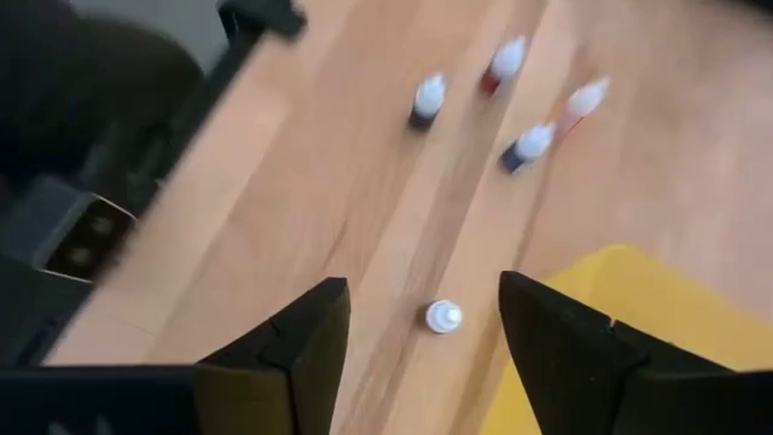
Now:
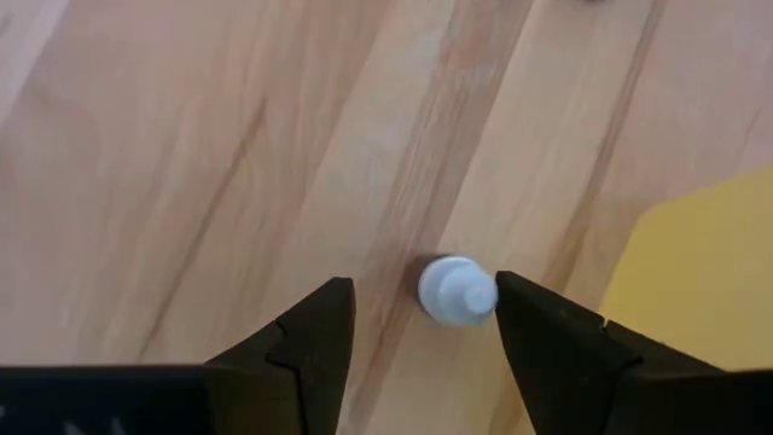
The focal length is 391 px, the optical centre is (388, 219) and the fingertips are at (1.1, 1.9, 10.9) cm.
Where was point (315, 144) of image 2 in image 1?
[370, 247]
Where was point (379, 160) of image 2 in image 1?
[402, 255]
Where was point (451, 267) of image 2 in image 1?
[442, 304]
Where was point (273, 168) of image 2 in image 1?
[349, 259]
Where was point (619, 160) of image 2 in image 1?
[529, 254]
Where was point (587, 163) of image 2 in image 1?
[512, 256]
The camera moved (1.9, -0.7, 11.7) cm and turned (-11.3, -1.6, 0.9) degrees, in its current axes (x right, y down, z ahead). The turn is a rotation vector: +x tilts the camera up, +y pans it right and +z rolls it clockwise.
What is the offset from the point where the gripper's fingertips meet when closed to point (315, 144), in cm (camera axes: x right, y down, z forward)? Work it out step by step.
Same point in image 1: (370, 247)
Lens distortion: small
With the camera's turn undone = (370, 247) rotated by (11.3, 1.6, -0.9) degrees = (381, 170)
Parallax in x = 381 - 315 = 66 px
Pixels from centre = 381 - 388 = -7 px
Depth = (focal length · move right - pixels from centre · move ahead) / parallax = (391 · 1.9 - (-7) · 11.7) / 66 = (742.9 - (-81.9)) / 66 = 824.8 / 66 = 12.5 cm
Right of the camera = (x - centre x) · depth / focal length = (315 - 388) · 12.5 / 391 = -2.3 cm
Down from the camera = (y - centre y) · depth / focal length = (144 - 219) · 12.5 / 391 = -2.4 cm
From the fingertips = (right, down, depth) - fingertips = (-2.3, -2.4, 12.5) - (1.1, 1.9, 10.9) = (-3.4, -4.3, 1.6) cm
If I closed now, would that point be between the fingertips? no
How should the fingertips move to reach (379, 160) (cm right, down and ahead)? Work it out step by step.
Same point in image 1: (402, 255)
Lens distortion: small
With the camera's turn undone = (402, 255) rotated by (11.3, 1.6, -0.9) degrees = (413, 177)
Parallax in x = 413 - 379 = 34 px
Pixels from centre = 413 - 388 = 25 px
Depth = (focal length · move right - pixels from centre · move ahead) / parallax = (391 · 1.9 - 25 · 11.7) / 34 = (742.9 - 292.5) / 34 = 450.4 / 34 = 13.2 cm
Right of the camera = (x - centre x) · depth / focal length = (379 - 388) · 13.2 / 391 = -0.3 cm
Down from the camera = (y - centre y) · depth / focal length = (160 - 219) · 13.2 / 391 = -2.0 cm
From the fingertips = (right, down, depth) - fingertips = (-0.3, -2.0, 13.2) - (1.1, 1.9, 10.9) = (-1.4, -3.9, 2.3) cm
If I closed now, would that point be between the fingertips? no
